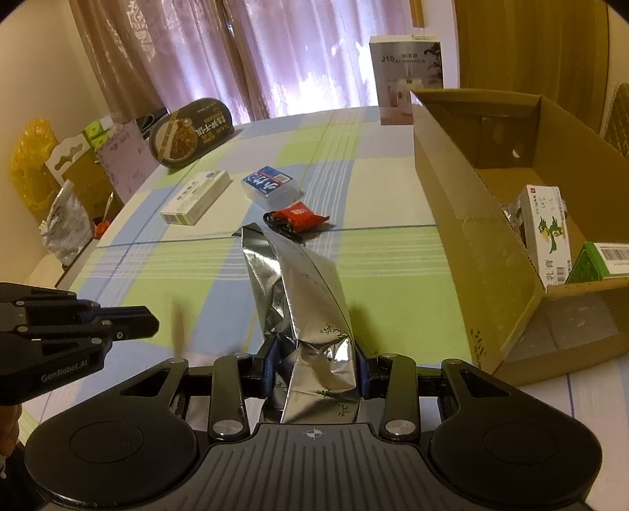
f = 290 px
Depth of the point at column 76, row 233 minus depth of the point at column 457, row 257? [m] Answer in JSON.

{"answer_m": 0.702}

Tell me the distance between the point at column 563, row 262 and the point at column 457, row 257. [m] Answer in JSON.

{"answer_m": 0.105}

The point at column 214, row 133 nearer to the lens than the point at column 563, row 262? Answer in JSON.

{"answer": false}

Kindly provide the distance between the point at column 214, row 133 and the point at column 76, row 233. [m] Answer in JSON.

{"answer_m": 0.849}

what is distance of the point at column 350, row 267 to the camera
[m] Answer in JSON.

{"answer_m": 0.313}

